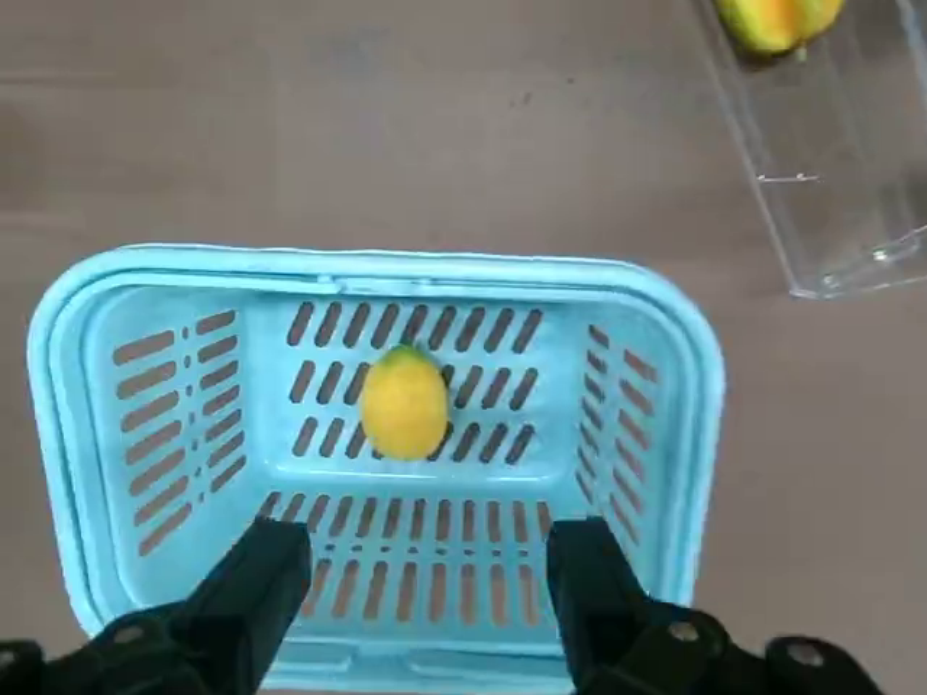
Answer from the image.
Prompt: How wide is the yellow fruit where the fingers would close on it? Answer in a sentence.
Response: In reality, the yellow fruit is 2.6 inches wide.

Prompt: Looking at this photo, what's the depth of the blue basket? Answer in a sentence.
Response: The camera's distance to the blue basket comes out to 9.6 inches.

